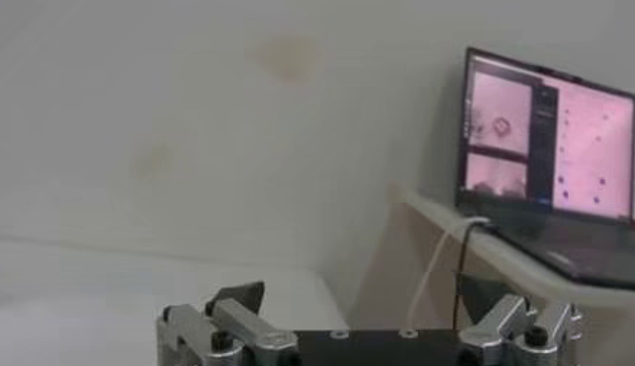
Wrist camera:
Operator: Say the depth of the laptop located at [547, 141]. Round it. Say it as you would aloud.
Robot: Thirty inches.
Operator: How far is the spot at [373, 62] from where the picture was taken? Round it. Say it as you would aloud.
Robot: Twenty-nine inches.
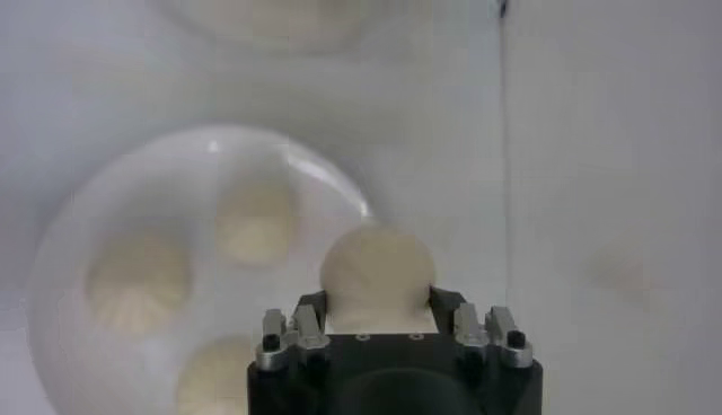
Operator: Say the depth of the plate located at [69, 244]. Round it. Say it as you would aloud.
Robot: Twelve inches.
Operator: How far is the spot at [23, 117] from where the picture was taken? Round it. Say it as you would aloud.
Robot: Twelve inches.
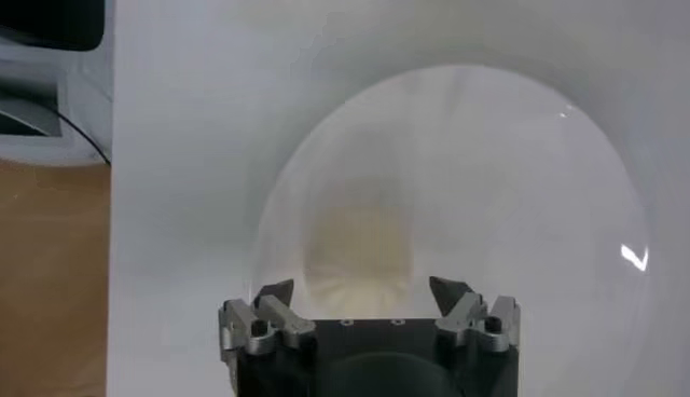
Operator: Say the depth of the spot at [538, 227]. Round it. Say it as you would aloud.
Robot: Eleven inches.
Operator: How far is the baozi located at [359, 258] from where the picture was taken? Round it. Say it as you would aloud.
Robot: Ten inches.
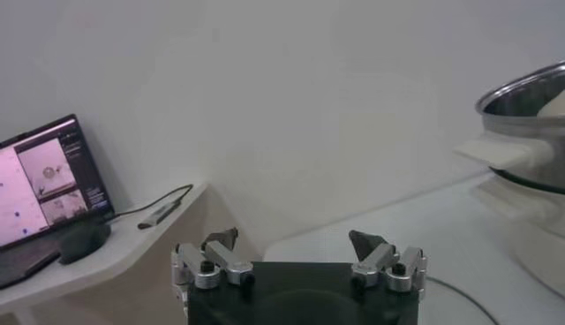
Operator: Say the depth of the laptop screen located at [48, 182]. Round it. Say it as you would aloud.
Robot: Twenty-six inches.
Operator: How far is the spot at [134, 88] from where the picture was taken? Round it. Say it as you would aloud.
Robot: Twenty-five inches.
